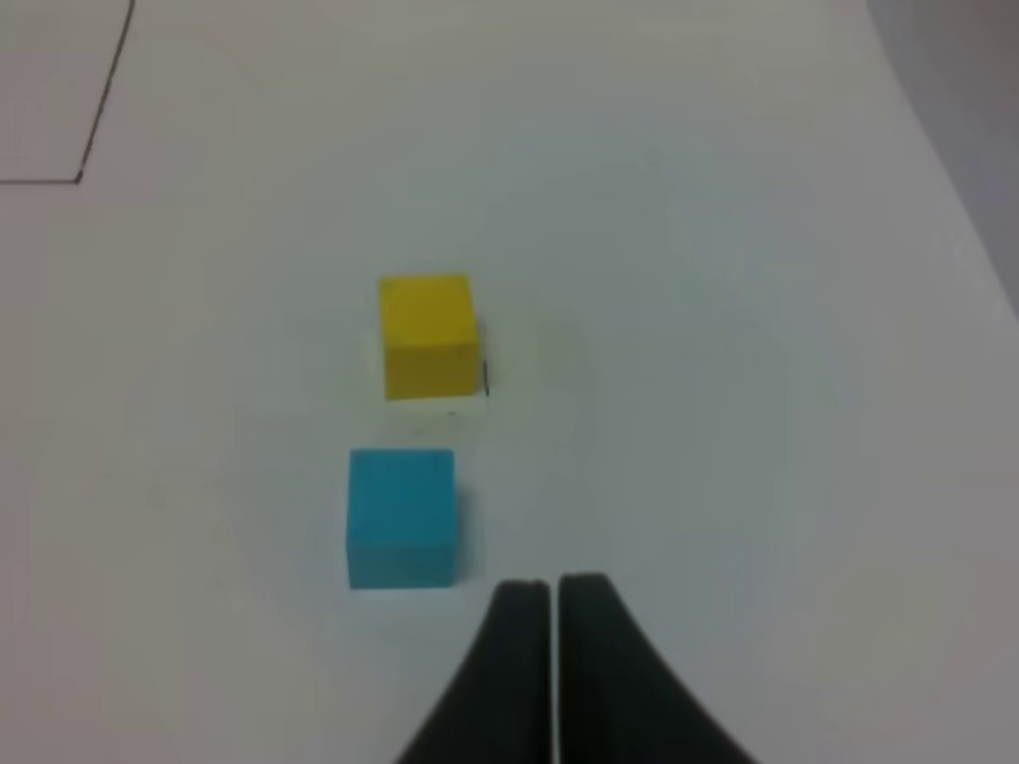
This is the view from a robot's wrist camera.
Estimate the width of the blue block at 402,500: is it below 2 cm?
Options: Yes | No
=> No
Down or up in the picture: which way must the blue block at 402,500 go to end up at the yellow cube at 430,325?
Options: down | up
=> up
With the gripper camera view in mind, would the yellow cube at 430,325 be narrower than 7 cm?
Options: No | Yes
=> Yes
